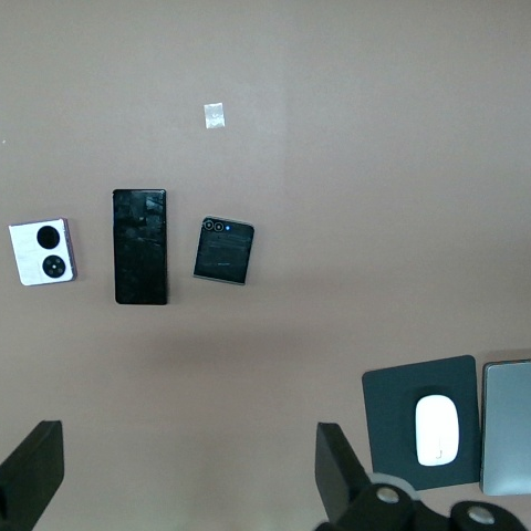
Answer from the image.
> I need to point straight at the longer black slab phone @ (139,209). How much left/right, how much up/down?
left: 3.7 in, then up: 4.2 in
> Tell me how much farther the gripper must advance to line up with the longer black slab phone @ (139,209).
approximately 16.3 in
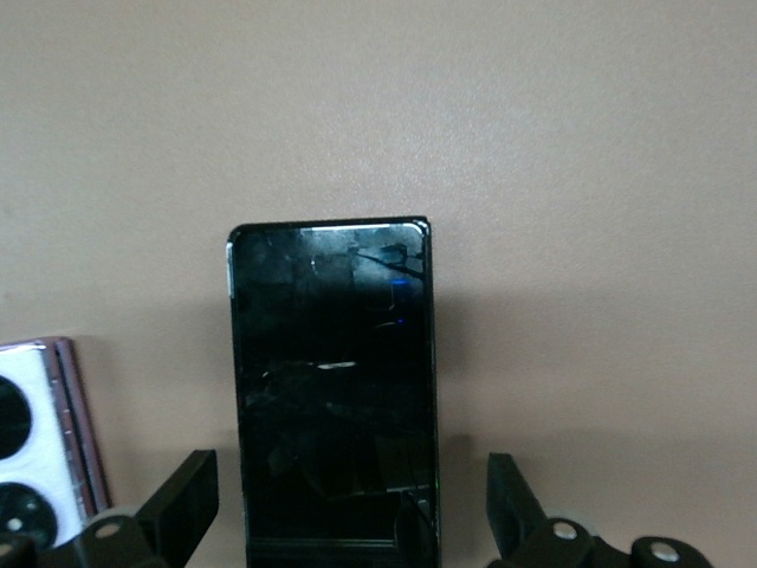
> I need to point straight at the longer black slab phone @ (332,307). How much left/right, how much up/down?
left: 0.2 in, then up: 2.2 in
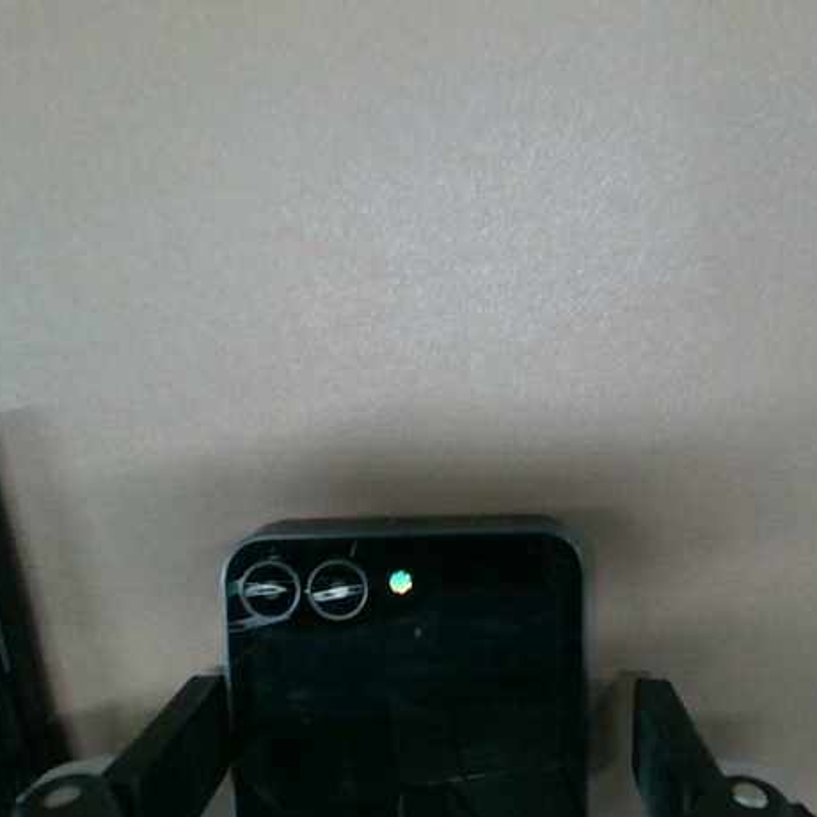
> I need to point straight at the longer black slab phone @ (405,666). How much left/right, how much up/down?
left: 0.1 in, then up: 0.8 in
